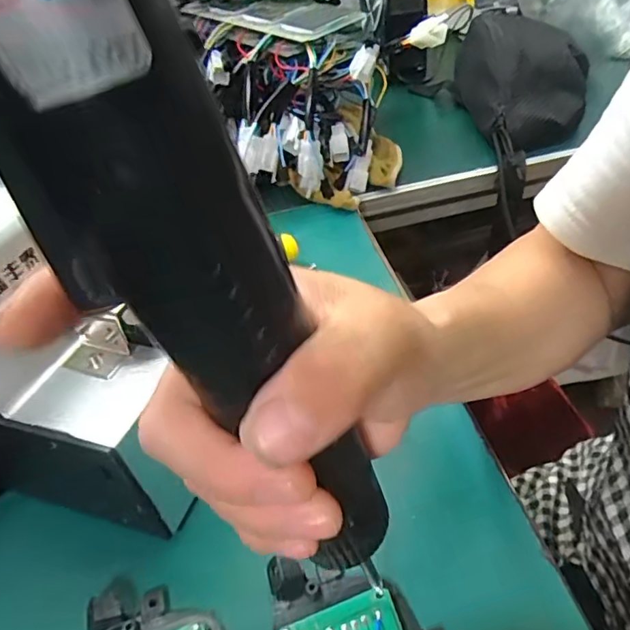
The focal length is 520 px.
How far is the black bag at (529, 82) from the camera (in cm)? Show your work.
Endpoints: (521, 14), (521, 151)
Physical size ≈ 14.8 cm
Apparent size = 151 − 14 = 137 px
Depth = focal length × physical size ÷ apparent size = 520 × 14.8 ÷ 137 = 56.2 cm
